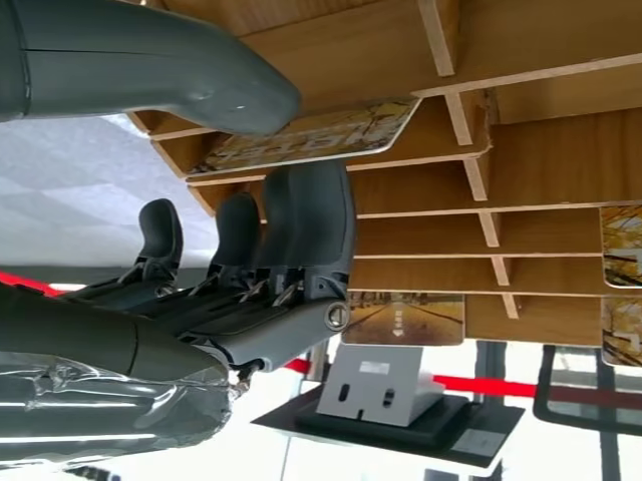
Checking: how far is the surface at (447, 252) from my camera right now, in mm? Approximately 180 mm.
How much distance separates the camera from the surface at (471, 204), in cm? Approximately 16.2 cm.
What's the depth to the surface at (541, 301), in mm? Approximately 201 mm.
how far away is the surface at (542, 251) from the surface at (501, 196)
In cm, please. Approximately 2.7 cm.
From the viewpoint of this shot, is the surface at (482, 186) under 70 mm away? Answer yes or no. No.
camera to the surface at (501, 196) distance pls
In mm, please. Approximately 160 mm.
